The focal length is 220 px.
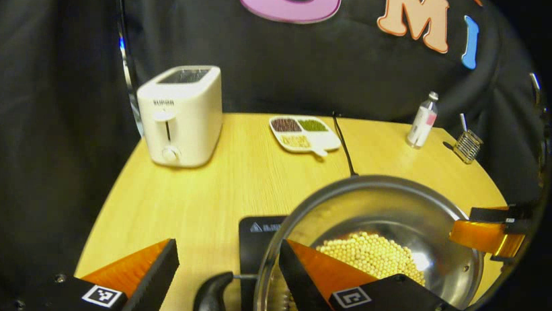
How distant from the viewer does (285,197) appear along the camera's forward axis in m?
0.350

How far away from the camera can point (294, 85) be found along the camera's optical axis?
58.2 centimetres

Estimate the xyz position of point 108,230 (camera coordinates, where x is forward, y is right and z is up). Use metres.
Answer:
(0.225, -0.238, -0.129)

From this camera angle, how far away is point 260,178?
382mm

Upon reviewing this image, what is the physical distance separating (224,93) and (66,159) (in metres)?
0.452

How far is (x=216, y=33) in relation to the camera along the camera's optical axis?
1.488ft

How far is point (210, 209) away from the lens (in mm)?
305

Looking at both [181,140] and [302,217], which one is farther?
[181,140]

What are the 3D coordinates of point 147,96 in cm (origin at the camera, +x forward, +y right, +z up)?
(28.4, -19.9, 10.9)

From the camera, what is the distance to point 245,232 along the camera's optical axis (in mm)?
231

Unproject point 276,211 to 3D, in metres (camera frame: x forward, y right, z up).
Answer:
(0.321, 0.003, -0.098)

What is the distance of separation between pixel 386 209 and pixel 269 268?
16.6cm

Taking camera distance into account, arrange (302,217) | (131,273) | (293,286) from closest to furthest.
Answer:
(131,273)
(293,286)
(302,217)

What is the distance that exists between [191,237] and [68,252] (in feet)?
0.943

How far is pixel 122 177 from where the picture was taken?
322 millimetres

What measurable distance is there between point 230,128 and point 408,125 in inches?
25.94

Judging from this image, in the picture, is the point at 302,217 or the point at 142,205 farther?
the point at 142,205

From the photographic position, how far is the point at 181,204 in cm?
30.0

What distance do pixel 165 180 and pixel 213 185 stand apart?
8.8cm

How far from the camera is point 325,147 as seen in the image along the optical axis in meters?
0.474

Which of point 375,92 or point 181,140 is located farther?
point 375,92

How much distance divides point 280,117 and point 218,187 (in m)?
0.307

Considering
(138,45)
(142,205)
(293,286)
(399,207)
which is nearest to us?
(293,286)
